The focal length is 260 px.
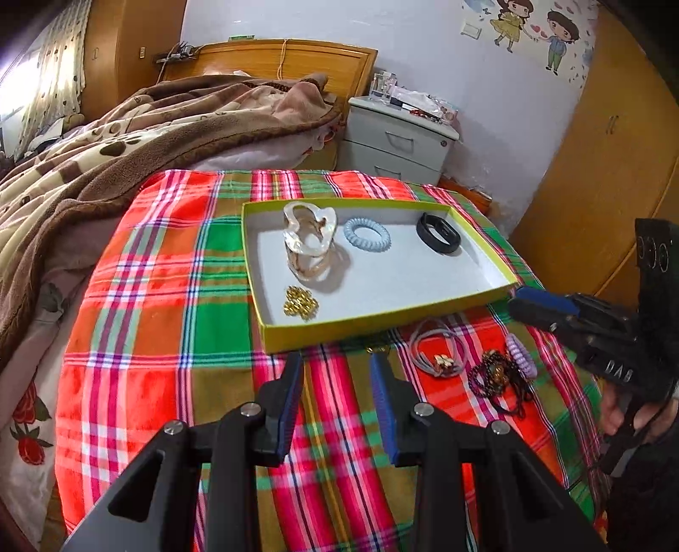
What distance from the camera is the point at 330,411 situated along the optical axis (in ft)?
0.52

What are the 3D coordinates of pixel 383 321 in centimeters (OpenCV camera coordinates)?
(3.5, 2.2, 18.8)

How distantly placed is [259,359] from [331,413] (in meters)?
0.06

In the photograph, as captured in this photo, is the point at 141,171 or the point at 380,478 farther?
the point at 141,171

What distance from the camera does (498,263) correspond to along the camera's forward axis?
274 mm

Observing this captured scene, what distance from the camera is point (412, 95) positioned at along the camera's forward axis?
2.698 ft

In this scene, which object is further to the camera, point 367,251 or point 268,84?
point 268,84

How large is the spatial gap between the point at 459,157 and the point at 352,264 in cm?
111.1

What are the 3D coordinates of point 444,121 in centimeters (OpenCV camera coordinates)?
(43.0, -68.0, 81.1)

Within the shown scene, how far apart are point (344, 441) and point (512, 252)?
390mm

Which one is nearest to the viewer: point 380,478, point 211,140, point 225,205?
point 380,478

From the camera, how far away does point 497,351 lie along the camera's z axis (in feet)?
0.65

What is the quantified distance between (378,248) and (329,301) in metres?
0.09

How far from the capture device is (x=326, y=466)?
0.13m

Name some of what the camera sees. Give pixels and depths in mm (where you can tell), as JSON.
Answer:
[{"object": "tray", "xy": [382, 316], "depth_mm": 182}, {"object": "hair ties", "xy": [441, 353]}]

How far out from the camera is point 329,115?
680mm

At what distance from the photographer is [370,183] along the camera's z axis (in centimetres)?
37.0

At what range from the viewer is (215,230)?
248 millimetres
